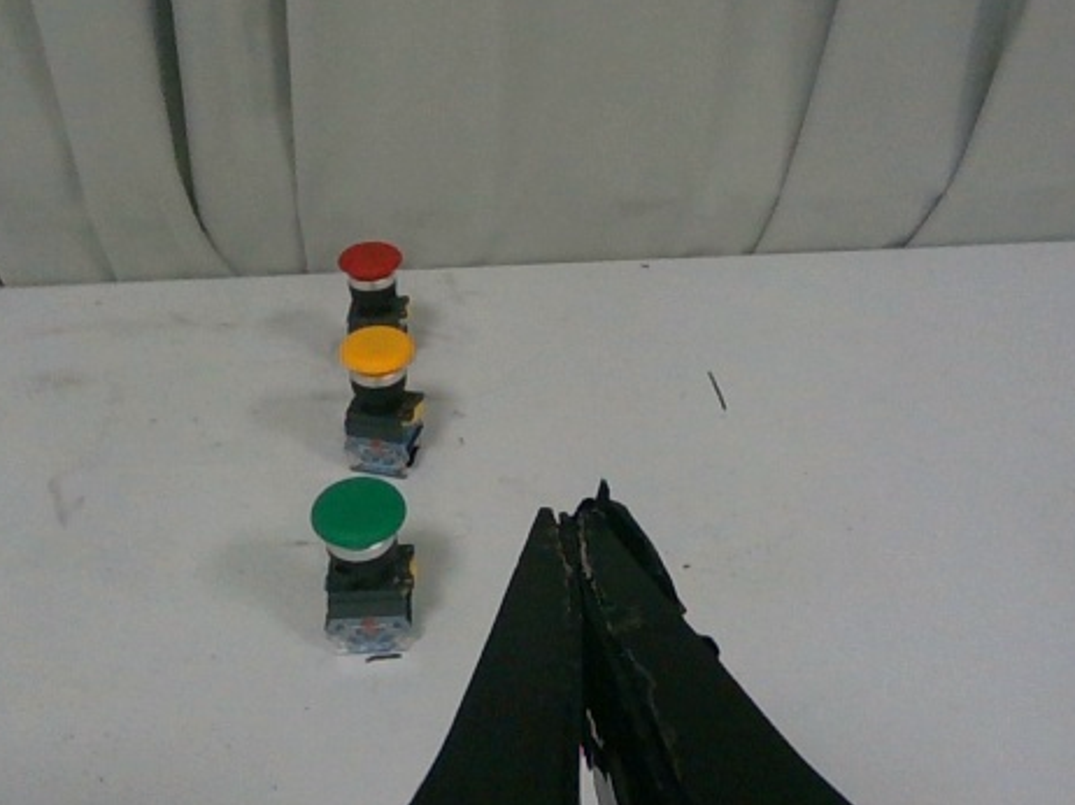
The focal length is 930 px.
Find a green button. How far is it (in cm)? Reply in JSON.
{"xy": [357, 515], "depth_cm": 36.6}
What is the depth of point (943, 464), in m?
0.496
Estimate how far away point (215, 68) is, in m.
0.572
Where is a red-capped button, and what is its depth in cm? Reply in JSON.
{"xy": [368, 259], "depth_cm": 54.7}
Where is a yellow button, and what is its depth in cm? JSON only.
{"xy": [373, 352], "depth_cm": 46.6}
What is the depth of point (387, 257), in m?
0.549
